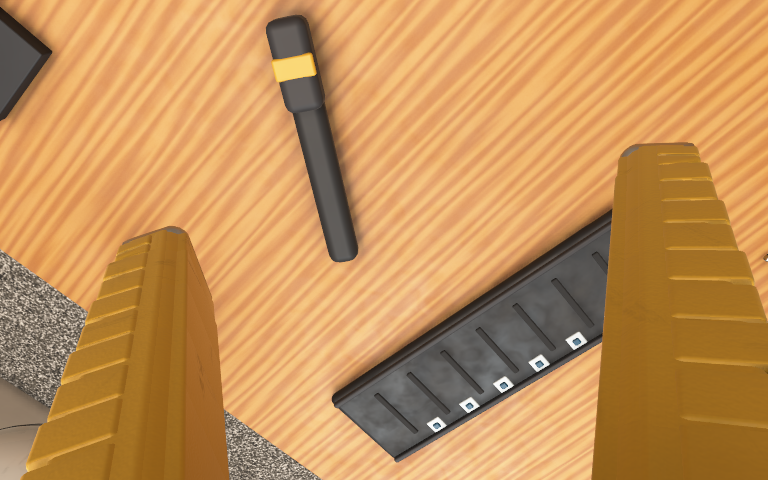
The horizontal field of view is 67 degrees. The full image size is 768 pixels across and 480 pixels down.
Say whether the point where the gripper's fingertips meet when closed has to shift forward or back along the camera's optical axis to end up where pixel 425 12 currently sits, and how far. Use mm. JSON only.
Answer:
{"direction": "forward", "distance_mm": 396}

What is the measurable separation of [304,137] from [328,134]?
0.03 meters

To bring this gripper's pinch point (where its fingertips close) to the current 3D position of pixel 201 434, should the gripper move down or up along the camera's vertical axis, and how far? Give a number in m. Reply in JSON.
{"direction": "down", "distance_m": 0.036}

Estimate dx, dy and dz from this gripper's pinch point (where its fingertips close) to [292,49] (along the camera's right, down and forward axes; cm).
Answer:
(-9.2, -17.8, 37.7)

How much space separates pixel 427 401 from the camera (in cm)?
75.5

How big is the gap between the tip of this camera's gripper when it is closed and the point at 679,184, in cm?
7.4

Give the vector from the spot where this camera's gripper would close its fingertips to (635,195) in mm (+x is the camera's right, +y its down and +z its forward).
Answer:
(50, -7, -42)

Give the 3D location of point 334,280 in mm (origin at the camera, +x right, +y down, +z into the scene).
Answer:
(-60, 49, 700)

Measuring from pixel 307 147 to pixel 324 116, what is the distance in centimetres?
3.7

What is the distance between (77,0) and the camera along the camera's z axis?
56.9 cm

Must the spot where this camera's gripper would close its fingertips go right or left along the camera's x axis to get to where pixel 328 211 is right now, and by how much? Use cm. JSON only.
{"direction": "left", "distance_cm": 6.6}

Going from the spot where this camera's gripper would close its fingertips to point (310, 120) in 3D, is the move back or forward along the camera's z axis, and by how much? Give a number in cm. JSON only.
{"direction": "forward", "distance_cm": 41.8}

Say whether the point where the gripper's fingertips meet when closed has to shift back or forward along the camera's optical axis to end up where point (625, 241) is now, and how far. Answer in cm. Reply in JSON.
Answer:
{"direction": "back", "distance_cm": 5.6}

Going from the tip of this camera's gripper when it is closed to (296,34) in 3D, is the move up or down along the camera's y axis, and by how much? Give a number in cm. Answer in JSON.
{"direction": "up", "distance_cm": 19.0}

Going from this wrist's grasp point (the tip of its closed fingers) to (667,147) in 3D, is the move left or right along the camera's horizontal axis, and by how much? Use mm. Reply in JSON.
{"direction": "right", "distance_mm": 66}

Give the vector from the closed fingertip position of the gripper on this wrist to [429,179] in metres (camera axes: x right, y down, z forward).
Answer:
(0.046, -0.065, 0.472)

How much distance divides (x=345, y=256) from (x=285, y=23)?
25.4 cm

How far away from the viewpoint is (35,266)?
702 mm

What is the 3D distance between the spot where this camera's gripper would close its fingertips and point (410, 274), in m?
0.53

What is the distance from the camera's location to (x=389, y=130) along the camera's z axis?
2.024ft
